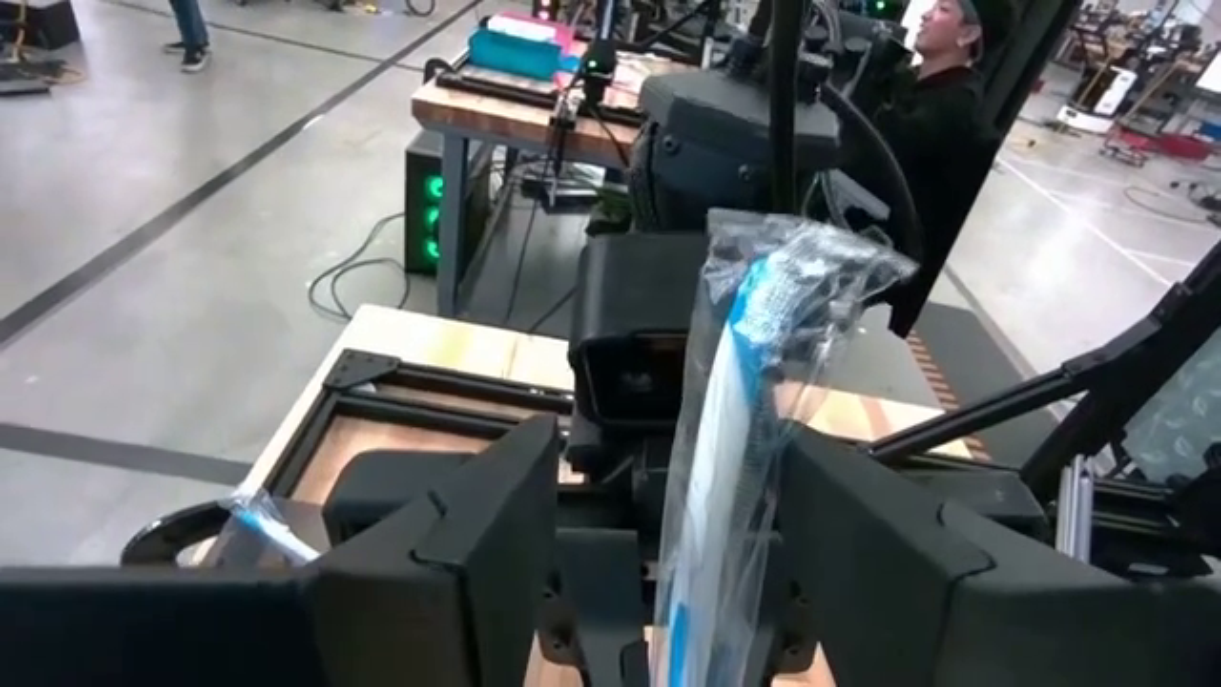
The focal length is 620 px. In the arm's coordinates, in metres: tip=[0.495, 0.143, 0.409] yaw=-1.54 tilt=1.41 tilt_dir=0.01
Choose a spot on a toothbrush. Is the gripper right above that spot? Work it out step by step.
Toothbrush: at (735, 382)
Spot straight below the gripper: (671, 456)
Gap right in the image ≈ 0.006 m
Gap up in the image ≈ -0.006 m (measured in the arm's xy plane; from this camera angle, the point appears above the landing spot)
Image right, in the arm's axes = (cos(yaw), sin(yaw)) = (cos(-1.54), sin(-1.54)) = (0.031, -1.000)
Image up, in the arm's axes = (-sin(yaw), cos(yaw)) = (1.000, 0.031)
Move = gap right * image right + gap up * image up = 0.006 * (0.031, -1.000) + (-0.006) * (1.000, 0.031) = (-0.006, -0.006) m
Target = tip + move = (0.495, 0.143) + (-0.006, -0.006) = (0.489, 0.137) m
Distance to move = sqrt((-0.006)^2 + (-0.006)^2) = 0.008 m
Lined up (within 0.02 m)? 0.008 < 0.02, so yes
